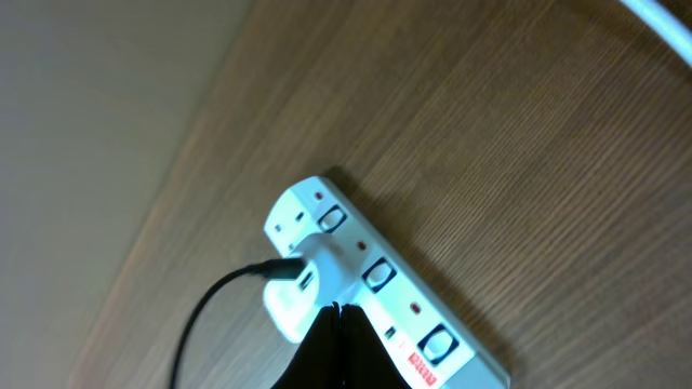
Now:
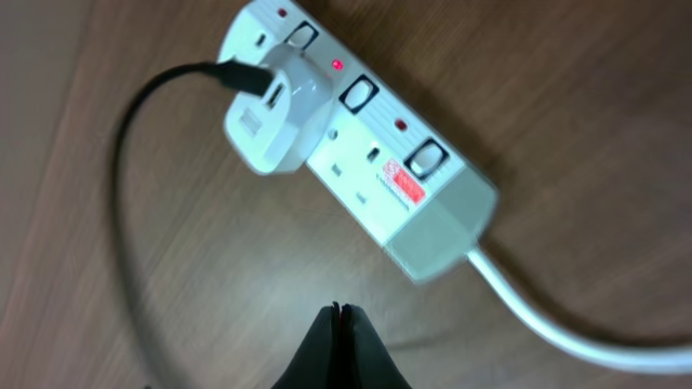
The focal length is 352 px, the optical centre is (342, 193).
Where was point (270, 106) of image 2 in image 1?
[302, 287]
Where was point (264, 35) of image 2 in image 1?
[303, 212]
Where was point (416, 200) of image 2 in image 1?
[430, 383]
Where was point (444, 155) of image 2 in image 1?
[455, 342]
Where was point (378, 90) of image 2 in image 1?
[396, 273]
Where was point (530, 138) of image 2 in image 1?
[536, 331]
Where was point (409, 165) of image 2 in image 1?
[422, 348]
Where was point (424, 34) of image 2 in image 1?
[436, 223]
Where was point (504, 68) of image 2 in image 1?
[507, 263]
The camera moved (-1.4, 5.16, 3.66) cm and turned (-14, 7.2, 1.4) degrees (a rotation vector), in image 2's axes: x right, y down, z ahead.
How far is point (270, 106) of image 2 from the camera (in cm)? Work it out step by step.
In image 1: (302, 287)
Lens distortion: small
Corrected for the turn = (302, 287) rotated by (14, -7.2, -1.4) degrees = (260, 201)
Parallax in y = 201 - 106 = 95 px
Pixels from centre = 201 - 193 = 8 px
Depth = (focal length * move down - pixels from centre * move ahead) / parallax = (352 * 5.16 - 8 * 3.66) / 95 = (1816.32 - 29.28) / 95 = 1787.04 / 95 = 18.8 cm
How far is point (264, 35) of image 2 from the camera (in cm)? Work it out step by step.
In image 1: (303, 212)
Lens distortion: small
Corrected for the turn = (303, 212) rotated by (14, -7.2, -1.4) degrees = (255, 126)
Parallax in y = 126 - 35 = 91 px
Pixels from centre = 126 - 193 = -67 px
Depth = (focal length * move down - pixels from centre * move ahead) / parallax = (352 * 5.16 - (-67) * 3.66) / 91 = (1816.32 - (-245.22)) / 91 = 2061.54 / 91 = 22.7 cm
